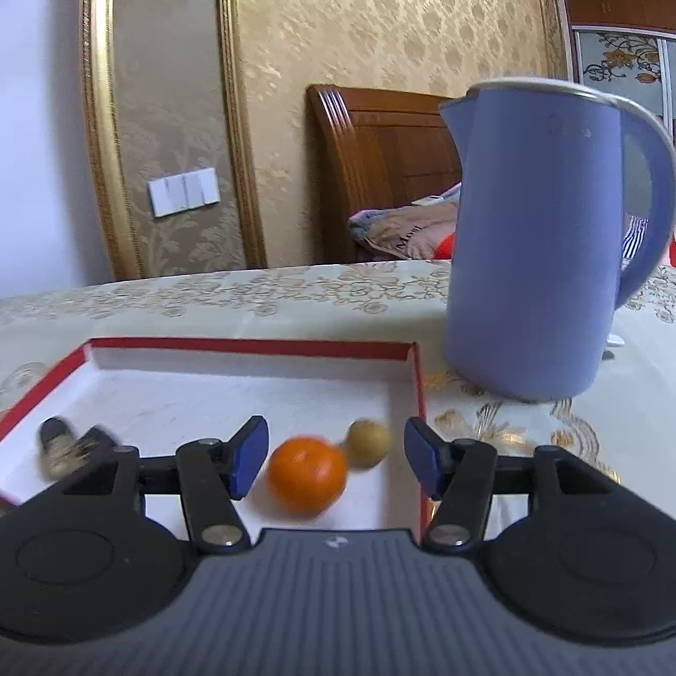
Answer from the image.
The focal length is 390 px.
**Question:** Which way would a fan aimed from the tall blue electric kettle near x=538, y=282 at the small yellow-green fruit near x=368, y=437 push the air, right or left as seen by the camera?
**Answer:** left

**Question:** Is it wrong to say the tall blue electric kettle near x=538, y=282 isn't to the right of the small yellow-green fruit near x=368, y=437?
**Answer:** yes

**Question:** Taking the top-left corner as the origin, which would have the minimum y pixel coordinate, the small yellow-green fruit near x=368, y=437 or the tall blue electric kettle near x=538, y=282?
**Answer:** the tall blue electric kettle

